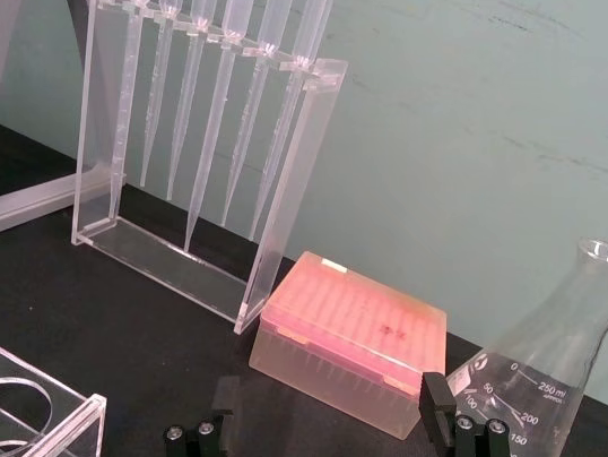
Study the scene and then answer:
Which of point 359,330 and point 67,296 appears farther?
point 67,296

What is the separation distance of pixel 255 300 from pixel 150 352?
8.0cm

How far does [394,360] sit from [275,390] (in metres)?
0.079

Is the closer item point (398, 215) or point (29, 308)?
point (29, 308)

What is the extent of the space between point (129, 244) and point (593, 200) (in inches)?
23.37

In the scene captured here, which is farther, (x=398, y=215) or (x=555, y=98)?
(x=398, y=215)

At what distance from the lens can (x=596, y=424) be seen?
356 millimetres

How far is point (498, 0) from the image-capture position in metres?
0.558

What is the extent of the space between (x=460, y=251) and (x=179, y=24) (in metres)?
0.548

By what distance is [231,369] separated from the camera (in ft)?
0.930

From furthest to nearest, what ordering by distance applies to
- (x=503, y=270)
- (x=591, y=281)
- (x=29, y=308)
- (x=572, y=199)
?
1. (x=503, y=270)
2. (x=572, y=199)
3. (x=29, y=308)
4. (x=591, y=281)

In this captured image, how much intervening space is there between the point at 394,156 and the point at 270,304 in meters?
0.445

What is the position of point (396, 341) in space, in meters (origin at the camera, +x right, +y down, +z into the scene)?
(0.057, 0.070, 0.274)

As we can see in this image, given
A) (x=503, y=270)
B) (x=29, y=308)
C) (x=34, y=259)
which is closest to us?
(x=29, y=308)

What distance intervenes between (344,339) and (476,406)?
9.2 cm

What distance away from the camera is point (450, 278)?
70.7 cm

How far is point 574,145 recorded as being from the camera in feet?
1.933

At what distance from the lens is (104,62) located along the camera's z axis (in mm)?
290

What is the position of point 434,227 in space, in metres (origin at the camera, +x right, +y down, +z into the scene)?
(0.199, 0.000, 0.684)

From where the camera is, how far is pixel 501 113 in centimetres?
60.1

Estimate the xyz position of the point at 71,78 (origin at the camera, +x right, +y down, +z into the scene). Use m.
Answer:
(-0.411, -0.265, 0.786)

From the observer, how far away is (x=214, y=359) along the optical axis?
286mm

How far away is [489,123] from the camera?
24.00 inches
